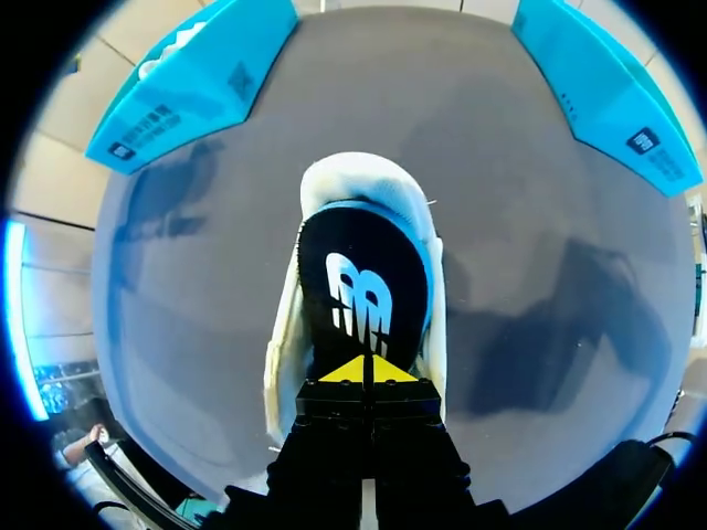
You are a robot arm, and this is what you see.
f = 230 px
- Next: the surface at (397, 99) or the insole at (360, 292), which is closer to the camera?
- The insole at (360, 292)
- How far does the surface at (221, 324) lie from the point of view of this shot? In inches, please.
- Roughly 7.7 in
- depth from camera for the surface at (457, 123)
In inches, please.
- Roughly 7.2 in
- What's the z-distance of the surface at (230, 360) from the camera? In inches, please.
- Roughly 7.6 in
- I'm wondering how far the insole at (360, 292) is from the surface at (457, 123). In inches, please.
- Roughly 8.0 in
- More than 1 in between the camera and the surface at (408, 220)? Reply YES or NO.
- YES
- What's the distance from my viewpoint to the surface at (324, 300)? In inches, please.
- Roughly 3.9 in
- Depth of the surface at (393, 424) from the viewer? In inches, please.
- Roughly 2.5 in
